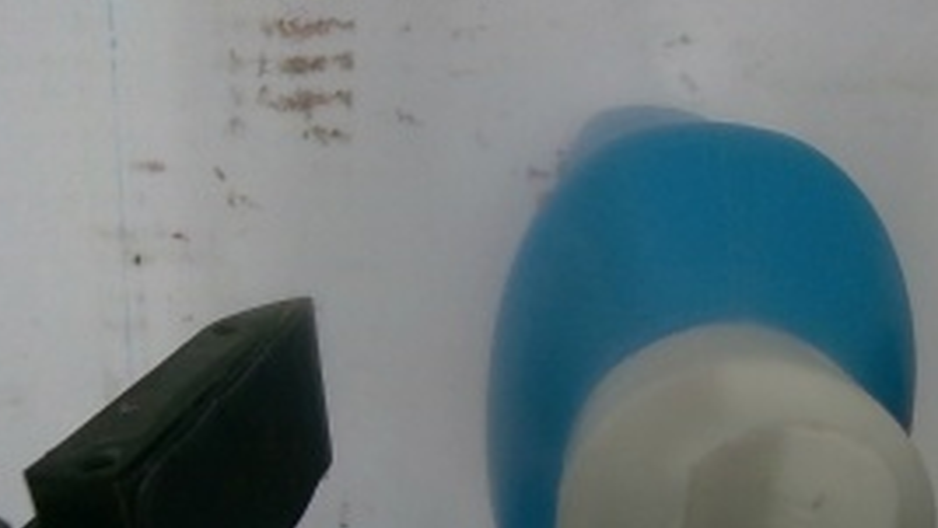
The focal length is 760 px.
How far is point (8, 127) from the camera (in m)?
0.24
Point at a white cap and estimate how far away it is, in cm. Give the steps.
Location: (747, 501)
Edges: (561, 512), (932, 512)
Size in the image = 932 - 561 = 371 px
Physical size ≈ 3.0 cm
Distance = focal length · physical size / size in the image = 760 · 3.0 / 371 = 6.1 cm
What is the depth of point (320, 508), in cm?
26.8
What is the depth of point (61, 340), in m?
0.26
